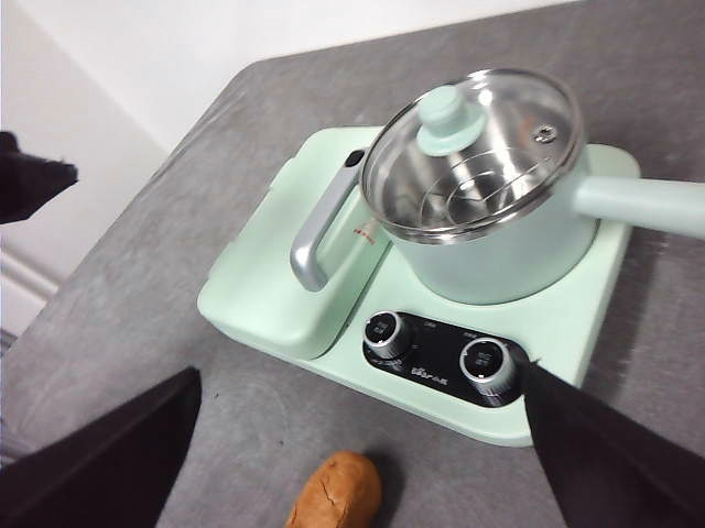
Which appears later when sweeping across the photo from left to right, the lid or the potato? the lid
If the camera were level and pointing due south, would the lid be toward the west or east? west
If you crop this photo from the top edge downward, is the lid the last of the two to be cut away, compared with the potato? no
